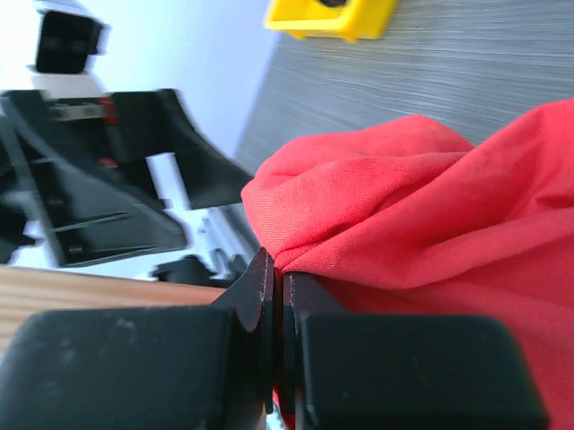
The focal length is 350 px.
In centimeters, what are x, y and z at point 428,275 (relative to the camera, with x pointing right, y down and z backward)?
(4.7, 2.1, -11.8)

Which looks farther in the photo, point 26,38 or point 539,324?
point 26,38

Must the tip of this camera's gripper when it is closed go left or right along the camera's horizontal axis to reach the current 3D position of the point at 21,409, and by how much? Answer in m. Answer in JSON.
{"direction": "left", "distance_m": 0.019}

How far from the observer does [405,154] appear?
5.50 inches

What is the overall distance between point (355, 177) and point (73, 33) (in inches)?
8.66

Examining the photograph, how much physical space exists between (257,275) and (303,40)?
1.892ft

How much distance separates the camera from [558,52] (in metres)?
0.26

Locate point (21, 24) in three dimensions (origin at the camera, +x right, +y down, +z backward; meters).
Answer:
(-0.161, -0.115, -0.210)

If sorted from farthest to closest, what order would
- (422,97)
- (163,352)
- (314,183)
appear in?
(422,97)
(314,183)
(163,352)

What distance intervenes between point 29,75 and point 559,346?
30.8 centimetres

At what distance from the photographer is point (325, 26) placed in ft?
1.39

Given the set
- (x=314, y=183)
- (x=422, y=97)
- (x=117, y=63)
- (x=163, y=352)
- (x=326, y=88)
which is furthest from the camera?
(x=117, y=63)

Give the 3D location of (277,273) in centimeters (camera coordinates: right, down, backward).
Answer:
(-0.3, 1.9, -11.1)

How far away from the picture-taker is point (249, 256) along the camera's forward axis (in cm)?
60.0

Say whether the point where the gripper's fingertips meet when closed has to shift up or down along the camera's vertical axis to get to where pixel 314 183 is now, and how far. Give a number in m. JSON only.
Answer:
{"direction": "up", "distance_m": 0.029}

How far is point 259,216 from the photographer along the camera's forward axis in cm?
13.2

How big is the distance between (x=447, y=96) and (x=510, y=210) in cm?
24.1

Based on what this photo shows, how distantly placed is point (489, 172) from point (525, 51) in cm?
22.9

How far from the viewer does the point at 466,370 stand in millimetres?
31

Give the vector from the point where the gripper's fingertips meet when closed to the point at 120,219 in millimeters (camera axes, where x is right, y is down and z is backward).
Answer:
(-90, -15, -44)

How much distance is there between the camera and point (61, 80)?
0.754 feet

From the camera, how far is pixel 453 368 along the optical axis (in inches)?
1.20

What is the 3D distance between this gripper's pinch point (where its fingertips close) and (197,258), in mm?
380

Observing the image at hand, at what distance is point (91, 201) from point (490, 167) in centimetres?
19.5

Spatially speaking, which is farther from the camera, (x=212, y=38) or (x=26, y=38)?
(x=212, y=38)

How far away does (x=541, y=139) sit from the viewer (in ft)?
0.41

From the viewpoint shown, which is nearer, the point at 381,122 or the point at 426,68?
the point at 426,68
